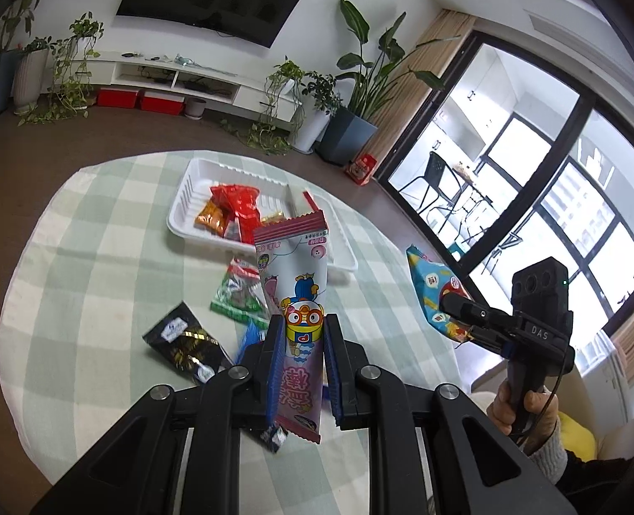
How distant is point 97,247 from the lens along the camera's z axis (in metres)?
0.208

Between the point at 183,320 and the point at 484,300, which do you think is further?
the point at 484,300

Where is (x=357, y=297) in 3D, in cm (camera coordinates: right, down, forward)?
(6.3, 6.2, 39.3)

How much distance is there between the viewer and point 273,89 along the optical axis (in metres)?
1.668

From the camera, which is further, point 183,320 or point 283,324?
point 183,320

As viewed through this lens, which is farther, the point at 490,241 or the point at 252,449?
the point at 490,241

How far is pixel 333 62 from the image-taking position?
6.053ft

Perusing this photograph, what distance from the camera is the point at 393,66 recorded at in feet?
5.685

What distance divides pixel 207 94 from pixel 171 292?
6.328 feet

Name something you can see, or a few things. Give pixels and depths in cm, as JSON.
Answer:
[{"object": "blue snack bag", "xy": [431, 290], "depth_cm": 20.7}, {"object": "green packet", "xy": [238, 297], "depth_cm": 27.0}, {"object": "blue wrapper", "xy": [251, 336], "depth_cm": 22.8}, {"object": "cartoon penguin", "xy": [295, 278], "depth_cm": 12.9}, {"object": "white tray", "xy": [178, 224], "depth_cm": 27.3}, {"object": "red packet", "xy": [238, 201], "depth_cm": 32.9}]

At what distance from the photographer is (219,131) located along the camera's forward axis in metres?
1.686

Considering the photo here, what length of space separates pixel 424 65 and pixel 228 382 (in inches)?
113.77

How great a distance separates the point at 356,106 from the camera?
1.990m

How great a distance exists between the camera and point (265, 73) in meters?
1.746

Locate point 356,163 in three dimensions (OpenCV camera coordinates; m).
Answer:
(0.368, -0.860, 2.262)

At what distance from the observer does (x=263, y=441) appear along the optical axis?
0.589ft

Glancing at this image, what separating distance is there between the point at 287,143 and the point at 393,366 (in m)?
2.043

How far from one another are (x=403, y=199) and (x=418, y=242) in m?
0.628
